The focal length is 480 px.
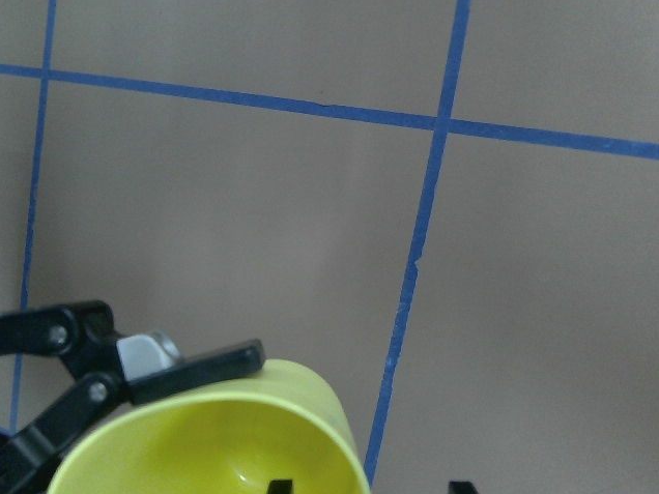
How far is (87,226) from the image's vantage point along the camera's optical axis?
47.2cm

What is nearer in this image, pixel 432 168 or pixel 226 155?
pixel 432 168

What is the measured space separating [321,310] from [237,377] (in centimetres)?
23.6

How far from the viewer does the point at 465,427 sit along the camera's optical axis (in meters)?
0.359

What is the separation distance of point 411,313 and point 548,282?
3.90 inches

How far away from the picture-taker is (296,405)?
151mm

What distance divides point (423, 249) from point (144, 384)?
245 millimetres

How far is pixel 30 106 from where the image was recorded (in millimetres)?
486

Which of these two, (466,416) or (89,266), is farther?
(89,266)

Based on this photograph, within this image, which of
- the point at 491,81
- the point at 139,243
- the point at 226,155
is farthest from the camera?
the point at 139,243

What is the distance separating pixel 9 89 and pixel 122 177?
0.570 ft

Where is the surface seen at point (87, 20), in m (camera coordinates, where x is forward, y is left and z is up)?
(0.453, 0.231, 0.217)

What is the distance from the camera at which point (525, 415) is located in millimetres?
344

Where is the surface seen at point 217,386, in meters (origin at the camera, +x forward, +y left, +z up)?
(0.154, 0.036, -0.045)

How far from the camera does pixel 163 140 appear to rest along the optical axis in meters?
0.434

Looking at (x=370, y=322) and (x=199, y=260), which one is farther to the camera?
(x=199, y=260)

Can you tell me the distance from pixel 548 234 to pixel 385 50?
0.588 ft

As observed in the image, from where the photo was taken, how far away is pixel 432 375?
36.5cm

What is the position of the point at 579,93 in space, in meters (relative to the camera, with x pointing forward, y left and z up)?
(0.317, -0.166, 0.102)

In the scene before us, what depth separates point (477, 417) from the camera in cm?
35.6

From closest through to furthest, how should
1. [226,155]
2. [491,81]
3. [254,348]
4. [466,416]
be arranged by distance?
[254,348] < [491,81] < [466,416] < [226,155]

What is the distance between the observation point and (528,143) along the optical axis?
1.081ft

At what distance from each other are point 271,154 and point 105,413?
26.9 cm
